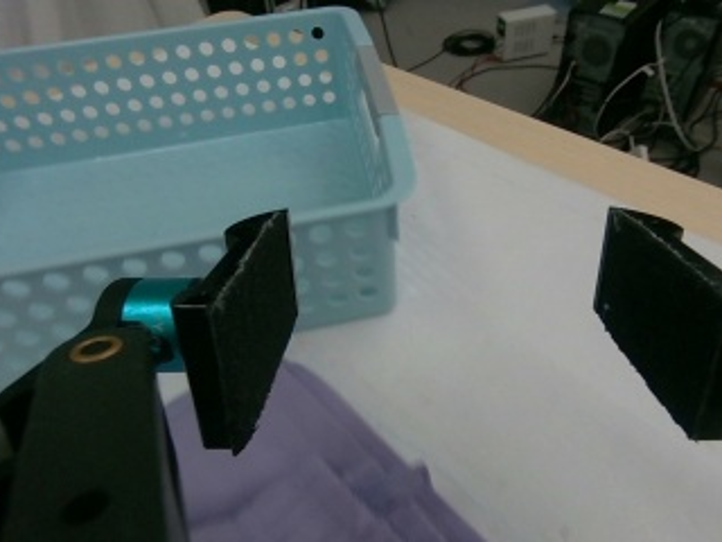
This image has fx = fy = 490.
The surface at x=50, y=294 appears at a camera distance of 20.9 cm.
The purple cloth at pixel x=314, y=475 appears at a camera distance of 20.4 cm.
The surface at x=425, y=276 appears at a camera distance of 27.2 cm.
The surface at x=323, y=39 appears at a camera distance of 34.8 cm.
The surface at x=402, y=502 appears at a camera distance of 18.9 cm.
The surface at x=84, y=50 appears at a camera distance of 33.5 cm.
